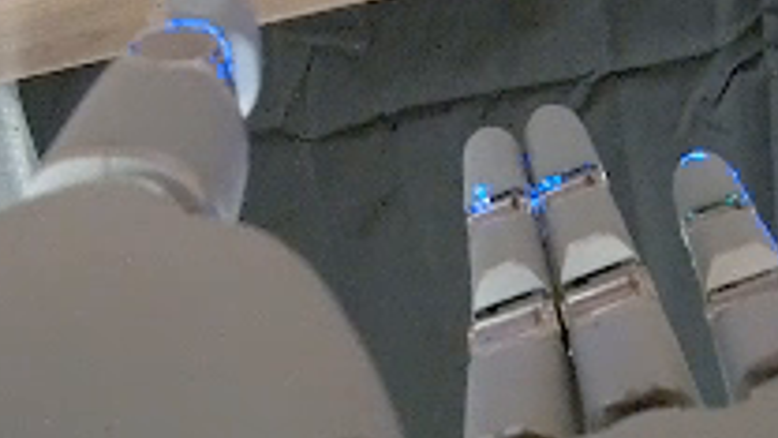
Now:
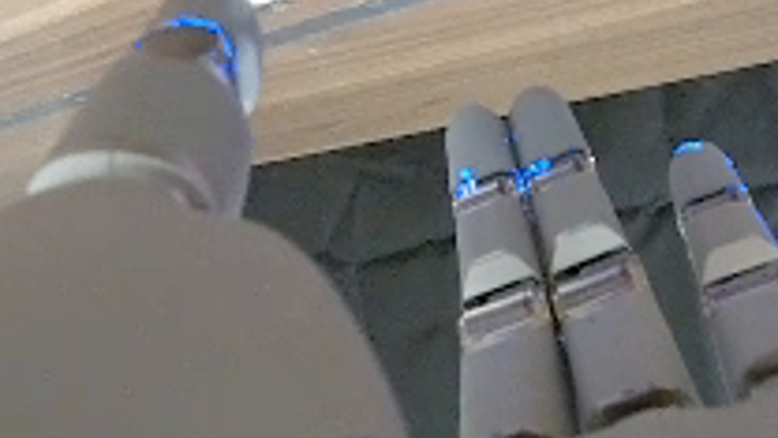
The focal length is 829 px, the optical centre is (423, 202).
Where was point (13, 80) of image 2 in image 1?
out of view
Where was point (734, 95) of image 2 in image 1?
out of view
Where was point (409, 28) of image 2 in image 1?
out of view
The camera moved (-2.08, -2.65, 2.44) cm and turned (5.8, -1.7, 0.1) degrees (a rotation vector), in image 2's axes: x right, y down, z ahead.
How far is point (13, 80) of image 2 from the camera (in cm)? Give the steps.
Match in image 1: out of view, so can't triangulate
Estimated depth ≈ 33.4 cm
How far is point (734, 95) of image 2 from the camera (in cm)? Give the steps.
Match in image 1: out of view, so can't triangulate
Estimated depth ≈ 56.2 cm
